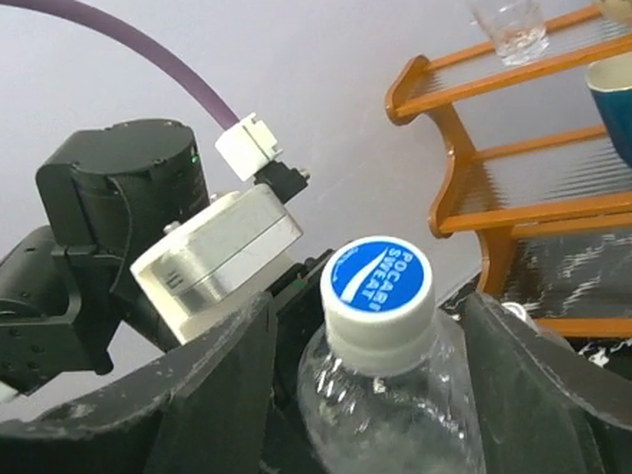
I'm about to grab the white cap located at (377, 279). How wide is it?

I'd say 2.8 centimetres.

Give me the range from the camera to the bottle located at (387, 404).

Looks like 16.4 centimetres.

Estimate how far from the lens the white cap located at (377, 279) is.

The depth is 14.2 centimetres.

Measure how far the bottle located at (387, 404) and the white cap located at (377, 279) are from each other.

4.5 centimetres or so.

